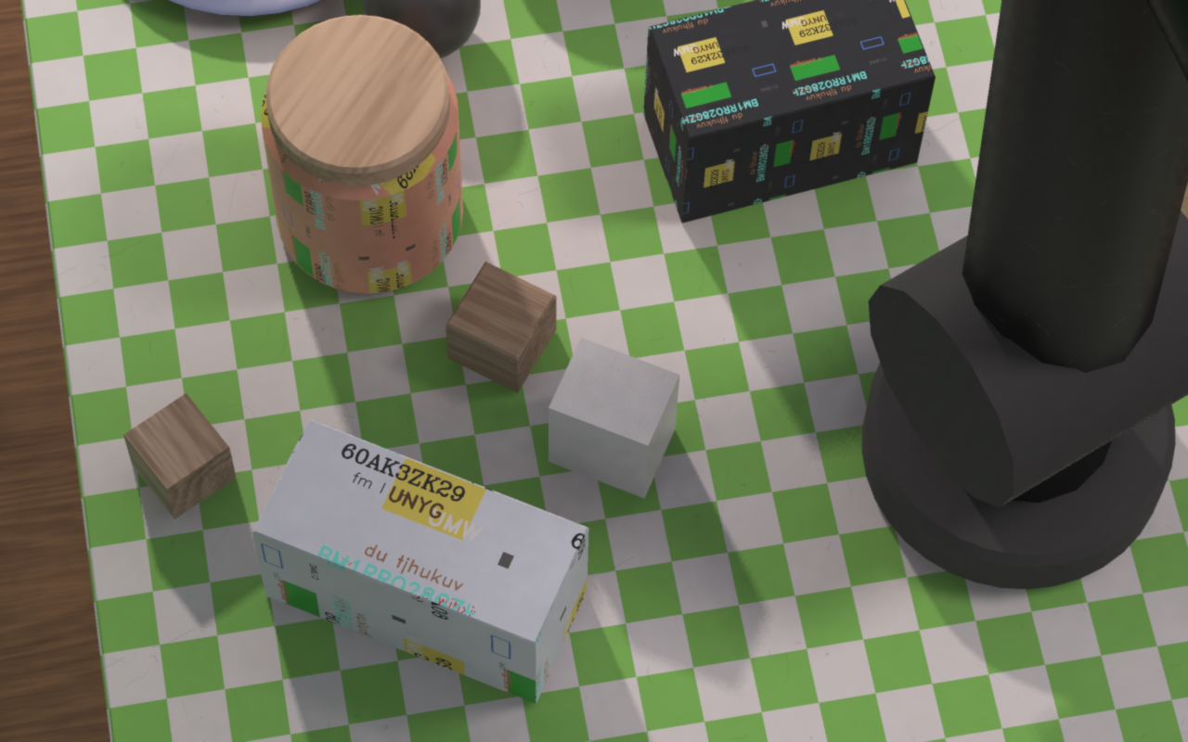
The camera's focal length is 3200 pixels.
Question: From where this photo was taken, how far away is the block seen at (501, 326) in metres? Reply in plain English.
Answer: 1.46 m, roughly.

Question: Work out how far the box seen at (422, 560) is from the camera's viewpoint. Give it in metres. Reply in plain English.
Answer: I'd estimate 1.37 m.

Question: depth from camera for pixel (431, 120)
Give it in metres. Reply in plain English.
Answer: Maybe 1.42 m.

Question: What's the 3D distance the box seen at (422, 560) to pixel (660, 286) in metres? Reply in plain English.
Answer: 0.21 m or so.

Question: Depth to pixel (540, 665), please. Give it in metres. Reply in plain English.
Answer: Its depth is about 1.39 m.

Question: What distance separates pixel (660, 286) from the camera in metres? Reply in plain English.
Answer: It's roughly 1.51 m from the lens.

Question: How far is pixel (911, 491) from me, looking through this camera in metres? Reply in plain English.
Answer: Depth: 1.43 m.

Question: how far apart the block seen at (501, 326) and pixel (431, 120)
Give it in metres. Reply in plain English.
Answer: Roughly 0.11 m in a straight line.

